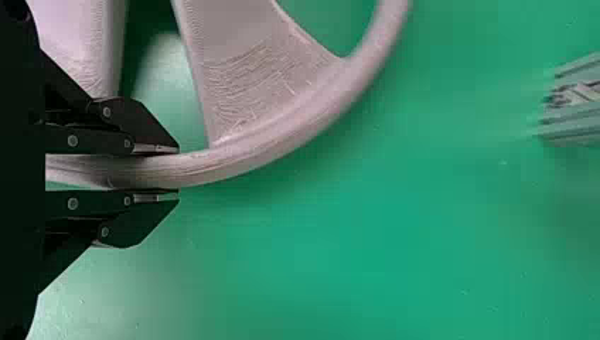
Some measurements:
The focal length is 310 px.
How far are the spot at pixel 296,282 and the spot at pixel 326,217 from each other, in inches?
1.8
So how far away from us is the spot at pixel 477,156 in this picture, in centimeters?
22.6
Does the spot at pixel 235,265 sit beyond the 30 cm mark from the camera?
no
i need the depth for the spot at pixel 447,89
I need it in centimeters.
22.3
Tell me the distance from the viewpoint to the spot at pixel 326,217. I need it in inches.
7.9
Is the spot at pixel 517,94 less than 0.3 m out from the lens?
yes
